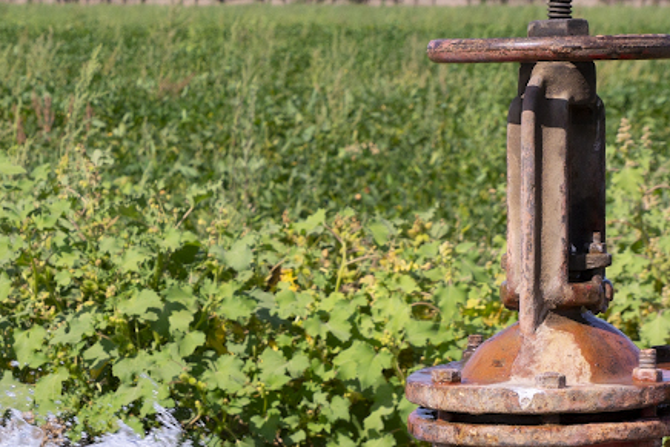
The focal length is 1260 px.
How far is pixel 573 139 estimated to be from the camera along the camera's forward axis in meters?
1.77

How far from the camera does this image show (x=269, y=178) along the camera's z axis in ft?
22.0

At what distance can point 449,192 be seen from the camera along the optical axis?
6.96 meters

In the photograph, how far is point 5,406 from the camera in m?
3.22

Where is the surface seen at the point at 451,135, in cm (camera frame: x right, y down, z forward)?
(77, -58, 872)

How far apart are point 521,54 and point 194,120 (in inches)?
276

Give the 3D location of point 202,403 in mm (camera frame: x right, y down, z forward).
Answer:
(-354, 479, 3331)

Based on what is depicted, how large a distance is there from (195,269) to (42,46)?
22.7ft

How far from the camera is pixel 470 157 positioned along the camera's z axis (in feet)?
25.2

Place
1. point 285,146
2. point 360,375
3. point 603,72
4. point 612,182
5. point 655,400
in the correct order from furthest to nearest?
point 603,72, point 285,146, point 612,182, point 360,375, point 655,400

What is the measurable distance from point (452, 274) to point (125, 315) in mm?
1030

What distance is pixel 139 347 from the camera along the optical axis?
3.49 meters

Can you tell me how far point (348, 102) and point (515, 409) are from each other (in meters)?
7.01

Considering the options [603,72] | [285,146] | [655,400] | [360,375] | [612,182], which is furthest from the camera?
[603,72]

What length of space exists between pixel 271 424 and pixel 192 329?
402mm

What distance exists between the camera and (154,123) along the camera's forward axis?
8.83 meters

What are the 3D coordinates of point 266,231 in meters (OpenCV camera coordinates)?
(-0.23, 0.03, 4.16)

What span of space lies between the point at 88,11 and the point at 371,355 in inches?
1160

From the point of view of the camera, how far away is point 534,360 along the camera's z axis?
1704mm

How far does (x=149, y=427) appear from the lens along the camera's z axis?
329 centimetres

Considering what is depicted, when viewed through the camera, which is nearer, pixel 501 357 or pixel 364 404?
pixel 501 357

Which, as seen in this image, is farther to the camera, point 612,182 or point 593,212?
point 612,182

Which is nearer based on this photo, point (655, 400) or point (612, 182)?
point (655, 400)
